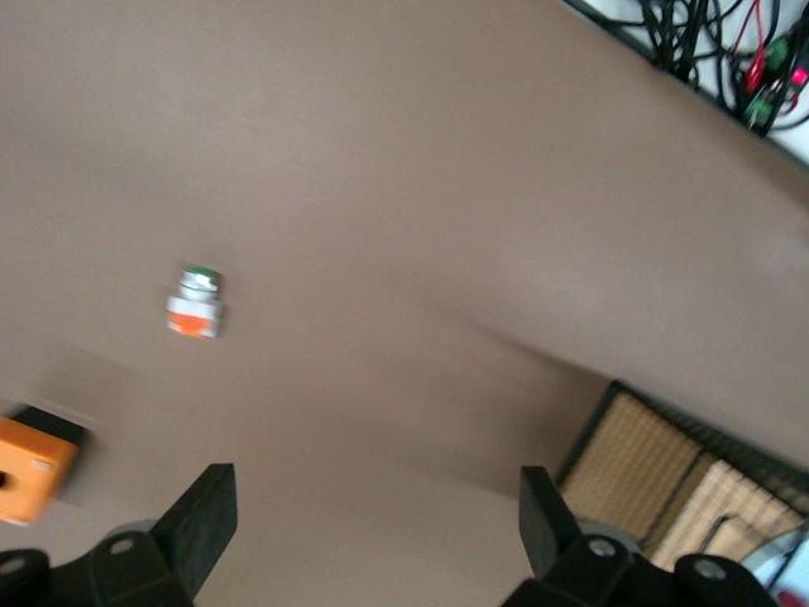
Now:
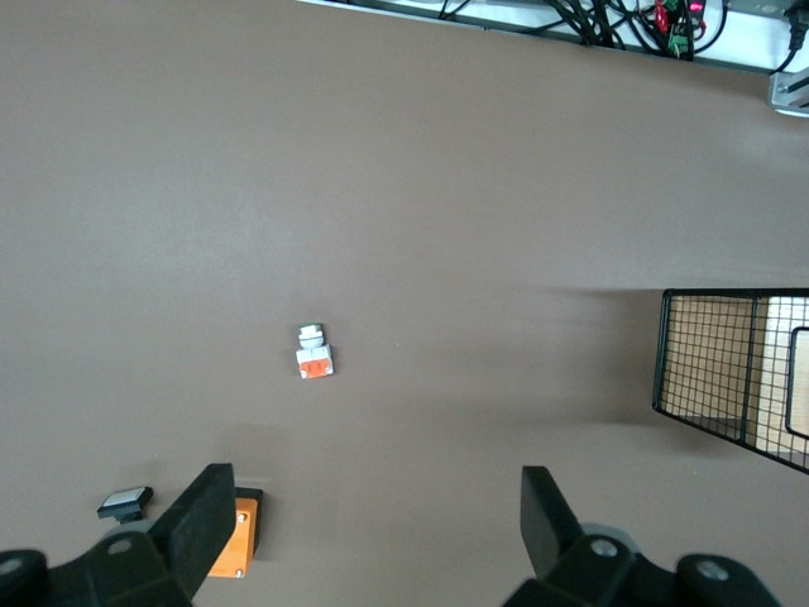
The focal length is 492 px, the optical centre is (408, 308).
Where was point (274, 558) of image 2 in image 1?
[84, 507]
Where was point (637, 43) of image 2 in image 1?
[714, 90]
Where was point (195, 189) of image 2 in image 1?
[110, 45]
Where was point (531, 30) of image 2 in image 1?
[603, 20]
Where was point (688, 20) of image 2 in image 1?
[783, 88]
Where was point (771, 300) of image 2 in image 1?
[717, 464]
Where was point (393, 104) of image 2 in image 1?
[400, 41]
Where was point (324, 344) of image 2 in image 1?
[212, 301]
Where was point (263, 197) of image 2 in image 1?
[196, 94]
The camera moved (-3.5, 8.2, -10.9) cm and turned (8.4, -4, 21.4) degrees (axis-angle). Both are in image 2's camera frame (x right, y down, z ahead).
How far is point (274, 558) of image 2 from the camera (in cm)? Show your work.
In image 1: (84, 507)
Lens distortion: small
Corrected for the turn = (84, 507) rotated by (-8.4, 4, -21.4) degrees = (216, 693)
Parallax in y = 693 - 558 = 135 px
Pixels from centre = 693 - 308 = 385 px
Depth = (focal length * move down - pixels from centre * move ahead) / parallax = (492 * 8.2 - 385 * (-10.9)) / 135 = (4034.4 - (-4196.5)) / 135 = 8230.9 / 135 = 61.0 cm
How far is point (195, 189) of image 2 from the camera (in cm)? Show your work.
In image 1: (110, 45)
Lens distortion: small
Corrected for the turn = (110, 45) rotated by (-8.4, 4, -21.4) degrees = (112, 245)
Parallax in x = 112 - 195 = -83 px
Pixels from centre = 112 - 408 = -296 px
Depth = (focal length * move right - pixels from centre * move ahead) / parallax = (492 * (-3.5) - (-296) * (-10.9)) / (-83) = (-1722 - 3226.4) / (-83) = -4948.4 / (-83) = 59.6 cm
